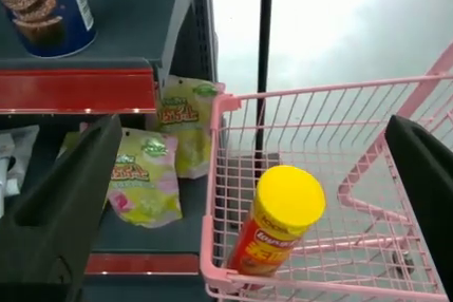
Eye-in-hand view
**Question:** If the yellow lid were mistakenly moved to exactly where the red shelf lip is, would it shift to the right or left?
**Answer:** left

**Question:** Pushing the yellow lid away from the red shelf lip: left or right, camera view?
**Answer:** right

